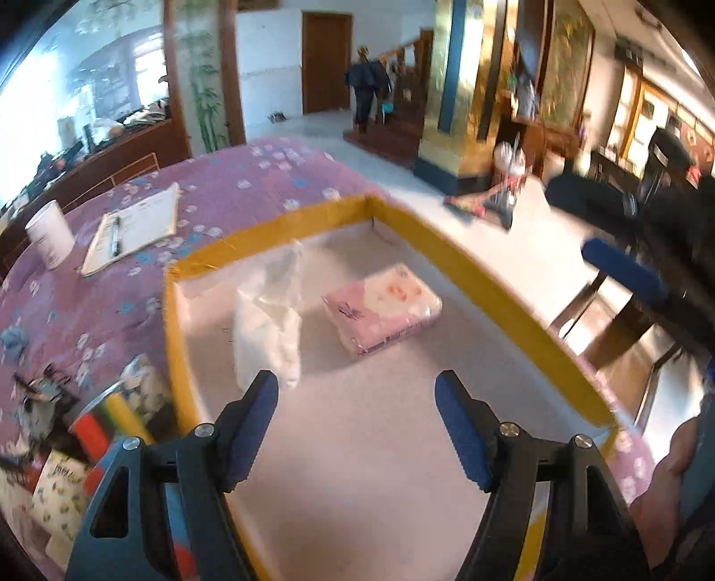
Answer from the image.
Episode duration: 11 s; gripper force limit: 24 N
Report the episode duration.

The episode duration is 11 s.

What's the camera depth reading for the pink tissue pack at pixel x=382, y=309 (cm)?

19.6 centimeters.

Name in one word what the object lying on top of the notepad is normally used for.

Writing

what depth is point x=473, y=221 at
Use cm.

About 173.4 centimeters.

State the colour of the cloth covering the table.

The cloth covering the table is purple.

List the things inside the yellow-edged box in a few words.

Crumpled white item, pink packet

